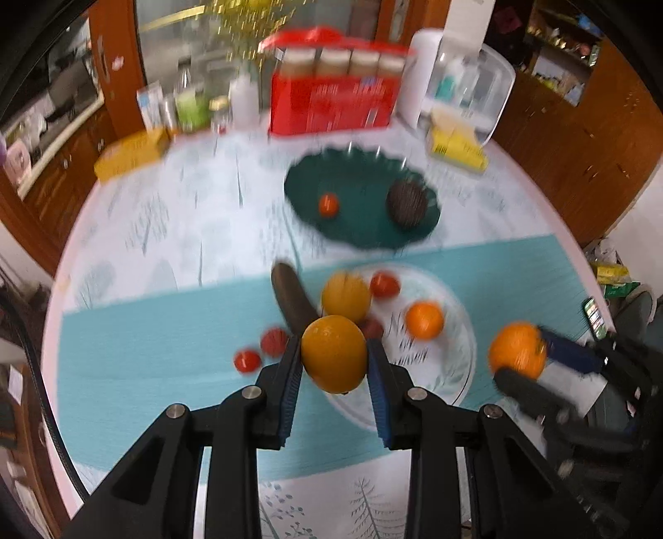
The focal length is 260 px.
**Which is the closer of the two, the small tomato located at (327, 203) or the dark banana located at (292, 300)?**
the dark banana

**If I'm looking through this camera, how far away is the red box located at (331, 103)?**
~41.3 cm

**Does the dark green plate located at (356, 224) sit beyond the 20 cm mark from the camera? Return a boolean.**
true

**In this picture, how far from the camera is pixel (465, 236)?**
~37.0 cm

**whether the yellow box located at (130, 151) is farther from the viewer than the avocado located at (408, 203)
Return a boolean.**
true

